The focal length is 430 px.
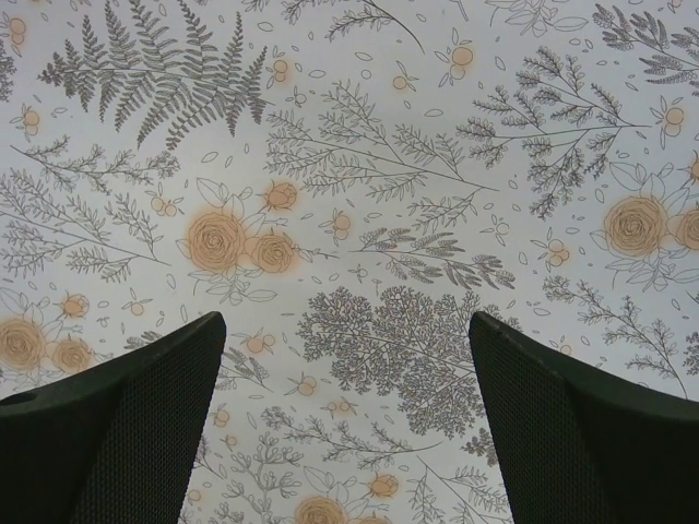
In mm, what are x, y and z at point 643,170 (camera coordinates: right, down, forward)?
(189, -62, 273)

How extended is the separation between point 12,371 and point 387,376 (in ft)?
0.92

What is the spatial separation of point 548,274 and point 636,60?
0.14 meters

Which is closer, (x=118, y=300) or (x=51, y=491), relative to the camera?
(x=51, y=491)

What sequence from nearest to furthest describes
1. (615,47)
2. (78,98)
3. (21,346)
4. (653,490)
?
(653,490)
(615,47)
(78,98)
(21,346)

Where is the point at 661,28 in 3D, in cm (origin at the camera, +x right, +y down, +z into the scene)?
(19.2, -14.7, 26.2)

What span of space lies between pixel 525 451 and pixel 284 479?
0.26 meters

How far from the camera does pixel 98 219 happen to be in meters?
0.30

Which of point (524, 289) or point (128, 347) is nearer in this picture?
point (524, 289)

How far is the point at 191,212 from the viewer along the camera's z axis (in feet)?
0.97

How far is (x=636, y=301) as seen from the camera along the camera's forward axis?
0.28m

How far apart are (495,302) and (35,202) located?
0.33 m

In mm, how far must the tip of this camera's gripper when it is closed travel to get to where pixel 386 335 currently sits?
153

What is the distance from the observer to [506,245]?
285 mm

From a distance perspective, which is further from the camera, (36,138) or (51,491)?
(36,138)

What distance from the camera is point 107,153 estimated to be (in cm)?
29.4

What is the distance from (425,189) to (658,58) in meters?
0.16

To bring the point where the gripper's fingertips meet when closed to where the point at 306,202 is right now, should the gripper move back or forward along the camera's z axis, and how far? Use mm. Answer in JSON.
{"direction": "forward", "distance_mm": 140}

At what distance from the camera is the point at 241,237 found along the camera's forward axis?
295mm

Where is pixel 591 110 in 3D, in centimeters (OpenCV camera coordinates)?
(15.4, -9.9, 27.0)

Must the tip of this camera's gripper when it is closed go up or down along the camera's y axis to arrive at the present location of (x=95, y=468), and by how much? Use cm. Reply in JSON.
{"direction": "down", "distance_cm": 1.7}

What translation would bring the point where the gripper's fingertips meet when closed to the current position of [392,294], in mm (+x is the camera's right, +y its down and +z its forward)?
(31, -1, 144)

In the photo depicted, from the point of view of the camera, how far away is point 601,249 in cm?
28.1

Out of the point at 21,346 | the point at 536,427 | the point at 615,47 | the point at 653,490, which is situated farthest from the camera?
the point at 21,346

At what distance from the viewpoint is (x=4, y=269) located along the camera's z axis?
12.17 inches

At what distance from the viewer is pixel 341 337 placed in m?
0.30
